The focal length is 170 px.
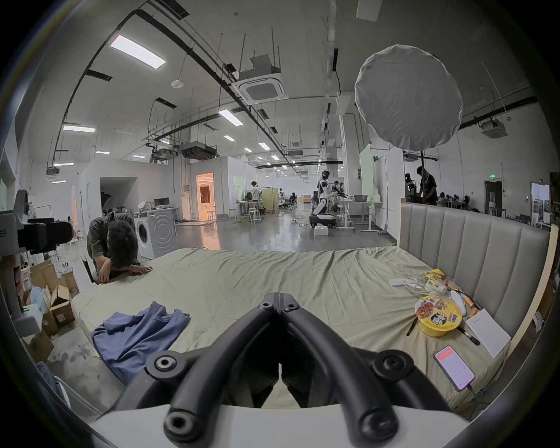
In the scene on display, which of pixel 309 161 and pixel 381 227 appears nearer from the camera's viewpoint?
pixel 381 227

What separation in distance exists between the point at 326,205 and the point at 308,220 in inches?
45.23

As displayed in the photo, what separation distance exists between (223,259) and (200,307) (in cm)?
57.5

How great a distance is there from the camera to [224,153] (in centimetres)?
759.0

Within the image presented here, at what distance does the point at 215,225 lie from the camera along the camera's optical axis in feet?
19.192

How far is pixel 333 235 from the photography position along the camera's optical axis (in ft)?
11.582

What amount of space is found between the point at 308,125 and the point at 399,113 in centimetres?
747.6

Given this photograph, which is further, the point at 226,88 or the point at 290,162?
the point at 290,162

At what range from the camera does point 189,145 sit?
5.776 m

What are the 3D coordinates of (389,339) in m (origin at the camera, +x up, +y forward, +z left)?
(-0.345, 0.343, -0.325)

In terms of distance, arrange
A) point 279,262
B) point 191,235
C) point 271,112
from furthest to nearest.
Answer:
point 271,112 → point 191,235 → point 279,262

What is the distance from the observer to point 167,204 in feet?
21.378

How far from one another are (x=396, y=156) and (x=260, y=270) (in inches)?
117.45

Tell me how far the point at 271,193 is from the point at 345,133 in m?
4.020

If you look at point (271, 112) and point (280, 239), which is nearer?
point (280, 239)

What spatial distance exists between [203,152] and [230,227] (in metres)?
3.968

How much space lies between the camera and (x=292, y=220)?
581.1 cm

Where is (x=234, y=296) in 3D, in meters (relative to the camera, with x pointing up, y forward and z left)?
(-0.316, 0.666, 0.203)

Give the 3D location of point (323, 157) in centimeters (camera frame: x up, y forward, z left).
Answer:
(309.4, 708.3, -197.2)

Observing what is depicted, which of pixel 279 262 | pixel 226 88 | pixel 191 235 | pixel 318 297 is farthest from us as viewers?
pixel 191 235

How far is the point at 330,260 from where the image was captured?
0.997 meters

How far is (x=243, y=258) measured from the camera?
1.146 m

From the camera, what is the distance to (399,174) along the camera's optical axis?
228.6 cm
